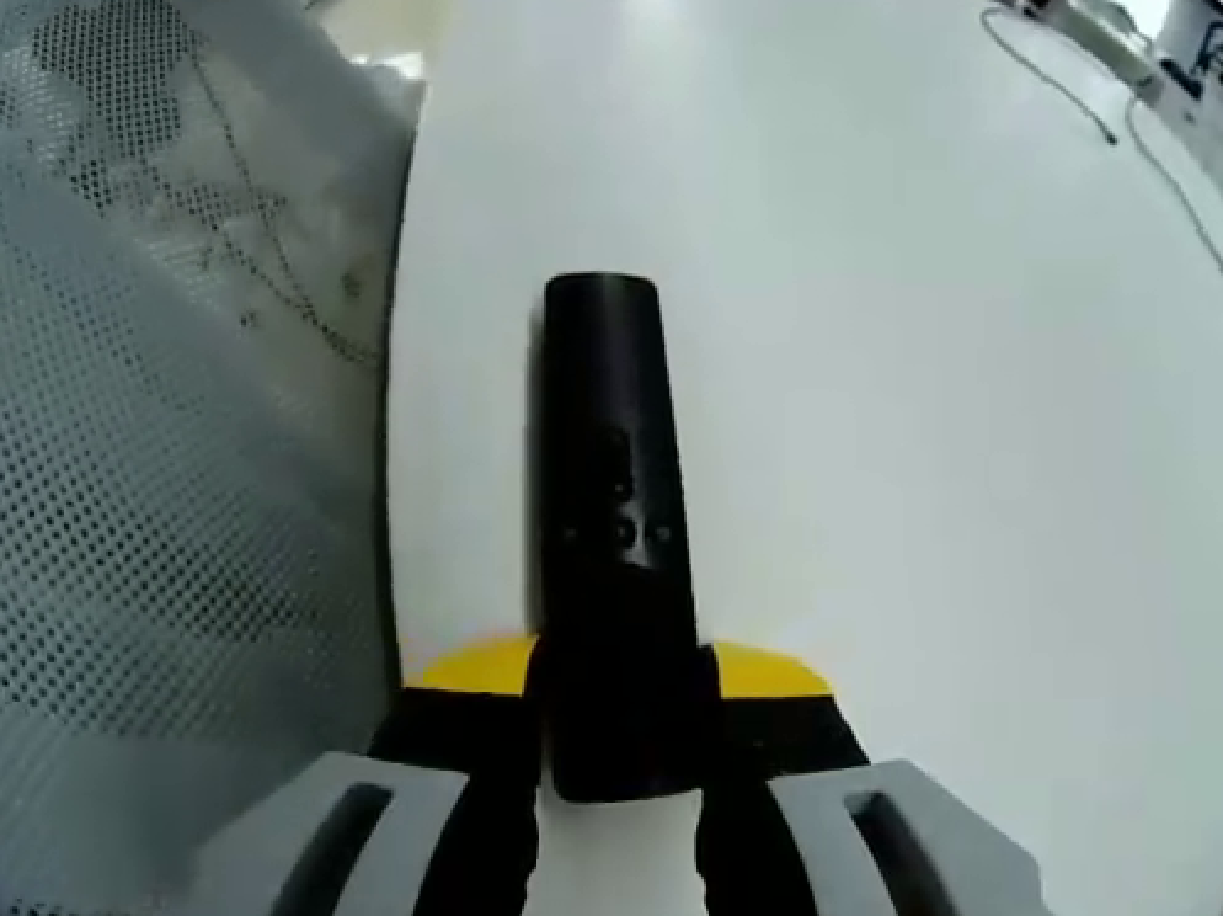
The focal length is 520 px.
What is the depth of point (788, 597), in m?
0.13
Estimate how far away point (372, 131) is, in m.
0.21
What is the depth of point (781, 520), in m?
0.14
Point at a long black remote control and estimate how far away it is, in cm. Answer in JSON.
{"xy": [623, 668], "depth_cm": 10.4}
